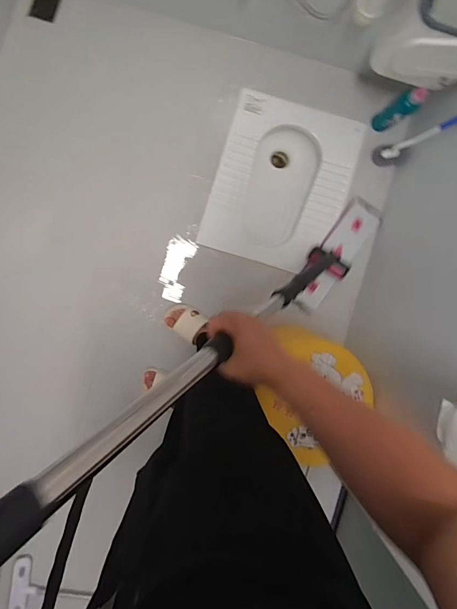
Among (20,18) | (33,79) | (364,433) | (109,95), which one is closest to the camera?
(364,433)

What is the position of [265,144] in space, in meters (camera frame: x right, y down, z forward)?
(0.140, -0.634, 1.308)

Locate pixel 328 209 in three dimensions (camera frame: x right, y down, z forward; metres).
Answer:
(0.330, -0.334, 1.193)

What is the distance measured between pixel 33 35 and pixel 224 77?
2.243 ft

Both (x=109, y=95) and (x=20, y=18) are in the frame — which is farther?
(x=109, y=95)

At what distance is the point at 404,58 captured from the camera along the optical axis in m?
0.81

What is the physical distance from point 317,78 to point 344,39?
0.17 meters

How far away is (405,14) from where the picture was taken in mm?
734

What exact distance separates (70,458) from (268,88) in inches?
54.45

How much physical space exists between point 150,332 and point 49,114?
0.90m

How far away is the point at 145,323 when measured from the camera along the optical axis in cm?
122.8

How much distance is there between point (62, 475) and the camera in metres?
0.23

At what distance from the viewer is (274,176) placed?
4.354 ft

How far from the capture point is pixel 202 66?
3.976 ft

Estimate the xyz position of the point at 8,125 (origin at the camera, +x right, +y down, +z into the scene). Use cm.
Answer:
(-76.4, -62.3, 105.2)

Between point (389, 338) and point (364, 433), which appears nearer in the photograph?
point (364, 433)

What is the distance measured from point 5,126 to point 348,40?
44.95 inches

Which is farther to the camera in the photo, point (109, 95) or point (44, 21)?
point (109, 95)

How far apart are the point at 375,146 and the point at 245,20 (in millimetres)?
612

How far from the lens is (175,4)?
1.04 meters

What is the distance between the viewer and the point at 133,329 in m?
1.23

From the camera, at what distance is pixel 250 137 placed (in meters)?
1.11

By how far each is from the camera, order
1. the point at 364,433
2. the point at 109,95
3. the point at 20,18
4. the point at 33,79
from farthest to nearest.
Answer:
the point at 109,95 → the point at 33,79 → the point at 20,18 → the point at 364,433
